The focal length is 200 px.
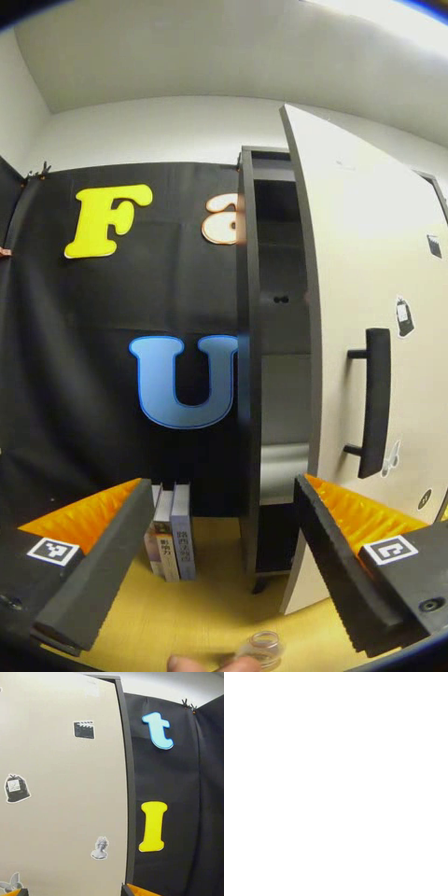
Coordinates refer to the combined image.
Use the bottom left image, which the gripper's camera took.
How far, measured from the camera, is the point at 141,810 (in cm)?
91.9

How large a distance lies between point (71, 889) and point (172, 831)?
0.77 metres

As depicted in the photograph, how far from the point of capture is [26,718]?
27.7 centimetres

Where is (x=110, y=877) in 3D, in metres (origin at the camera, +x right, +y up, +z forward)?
(0.005, -0.198, 0.324)

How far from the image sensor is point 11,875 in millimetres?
231

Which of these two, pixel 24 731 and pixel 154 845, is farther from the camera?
pixel 154 845

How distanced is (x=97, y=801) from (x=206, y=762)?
2.919 ft

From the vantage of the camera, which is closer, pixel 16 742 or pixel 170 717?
pixel 16 742

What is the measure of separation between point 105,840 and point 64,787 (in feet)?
0.42

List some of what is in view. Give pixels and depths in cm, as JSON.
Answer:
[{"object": "door", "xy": [43, 810], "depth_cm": 27.5}]

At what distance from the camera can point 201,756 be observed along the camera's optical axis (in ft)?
3.39

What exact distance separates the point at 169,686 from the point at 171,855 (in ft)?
3.99

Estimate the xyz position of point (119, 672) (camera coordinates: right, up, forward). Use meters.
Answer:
(0.101, 0.857, 1.106)

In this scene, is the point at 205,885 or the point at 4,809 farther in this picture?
the point at 205,885

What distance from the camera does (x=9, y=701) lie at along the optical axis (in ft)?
0.86

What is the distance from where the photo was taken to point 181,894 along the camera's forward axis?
2.998 feet

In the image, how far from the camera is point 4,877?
225mm

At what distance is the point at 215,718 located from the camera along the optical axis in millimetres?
915
